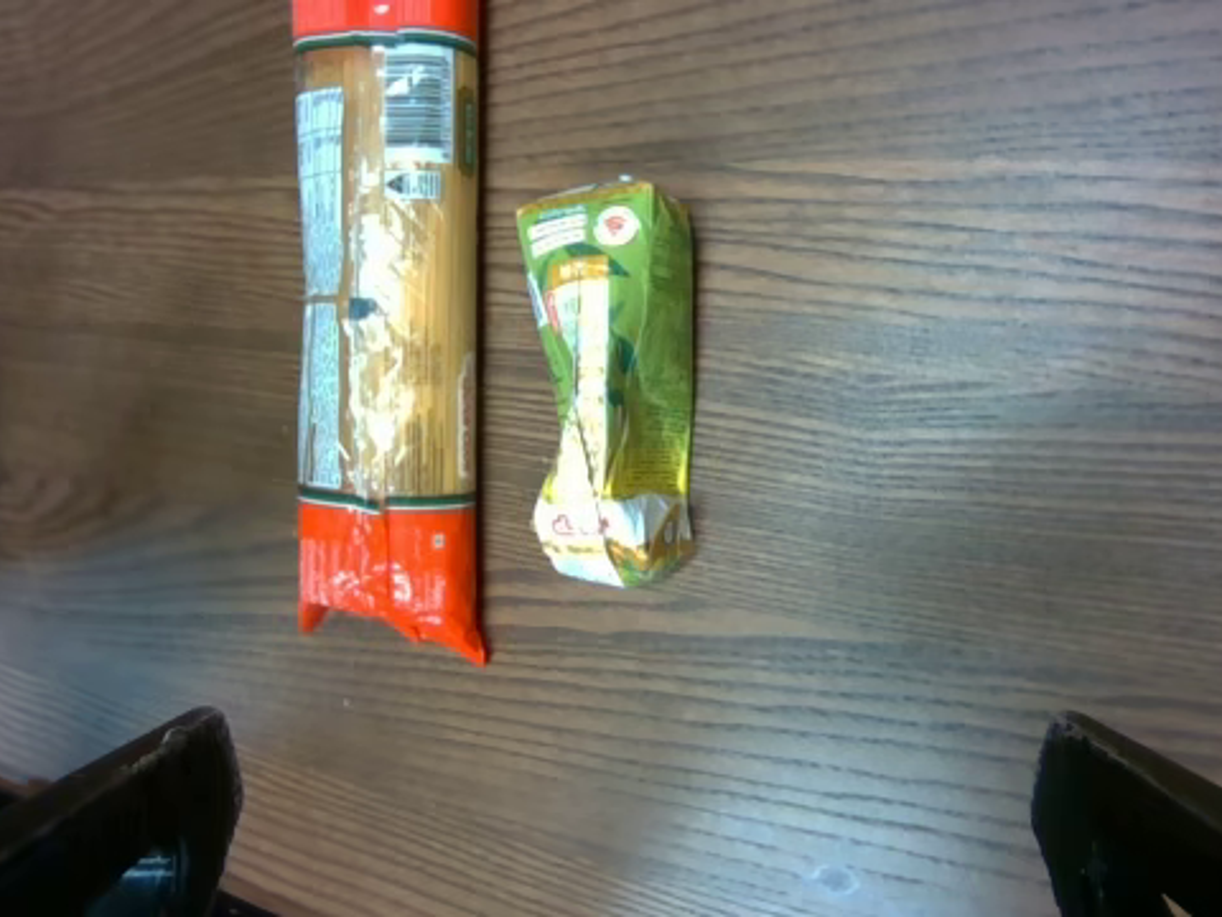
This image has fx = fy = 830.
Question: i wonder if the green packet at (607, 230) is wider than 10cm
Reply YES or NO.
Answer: NO.

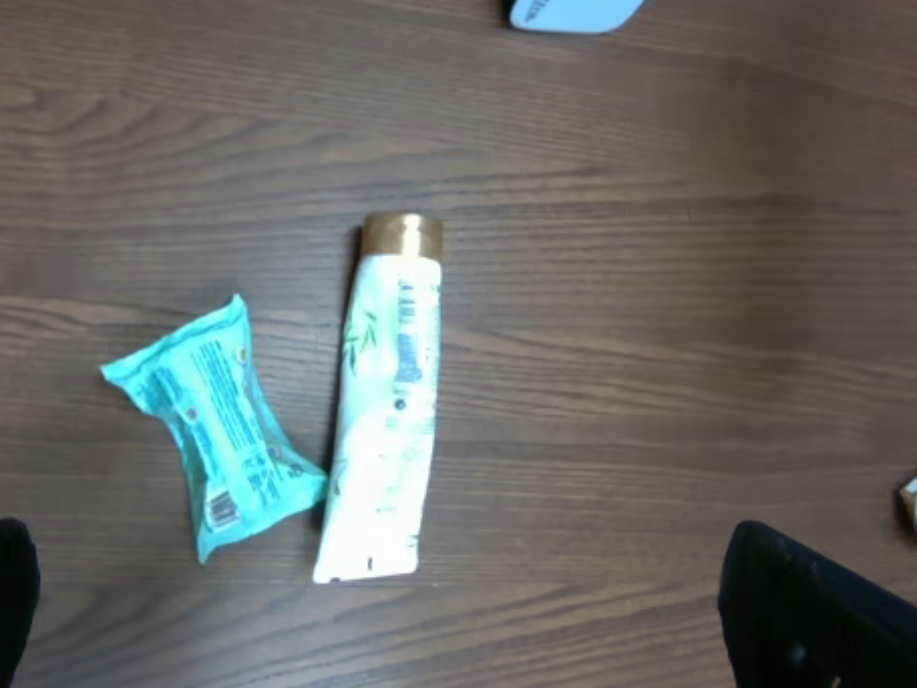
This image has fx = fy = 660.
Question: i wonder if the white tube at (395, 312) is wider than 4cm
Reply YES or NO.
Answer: YES.

